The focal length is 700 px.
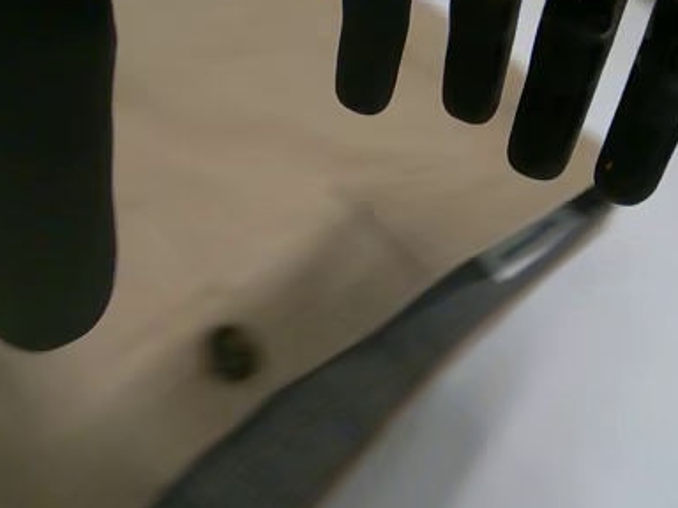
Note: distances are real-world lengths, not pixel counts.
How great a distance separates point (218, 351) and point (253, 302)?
0.088 ft

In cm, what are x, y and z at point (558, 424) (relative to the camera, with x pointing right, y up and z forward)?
(8.4, -6.5, 25.9)

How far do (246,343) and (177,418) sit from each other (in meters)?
0.038

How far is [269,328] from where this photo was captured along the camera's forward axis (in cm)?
25.0

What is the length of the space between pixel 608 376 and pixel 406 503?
0.117m

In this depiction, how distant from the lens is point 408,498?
0.713ft

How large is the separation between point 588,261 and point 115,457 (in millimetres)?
235

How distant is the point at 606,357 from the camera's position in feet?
0.959

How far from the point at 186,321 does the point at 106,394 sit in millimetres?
38

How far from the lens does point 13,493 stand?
0.612 feet

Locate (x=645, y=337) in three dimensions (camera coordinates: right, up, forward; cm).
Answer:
(14.0, -3.8, 30.9)

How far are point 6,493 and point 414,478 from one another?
4.71 inches

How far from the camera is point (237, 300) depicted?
0.254 meters

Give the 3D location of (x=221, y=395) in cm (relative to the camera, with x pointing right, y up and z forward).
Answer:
(-3.8, -4.6, 22.5)

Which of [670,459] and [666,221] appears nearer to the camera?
[670,459]

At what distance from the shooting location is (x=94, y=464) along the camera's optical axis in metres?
0.199

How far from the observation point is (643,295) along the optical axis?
0.331 meters

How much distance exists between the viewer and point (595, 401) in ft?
0.895

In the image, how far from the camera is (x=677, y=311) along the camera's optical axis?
0.331 m
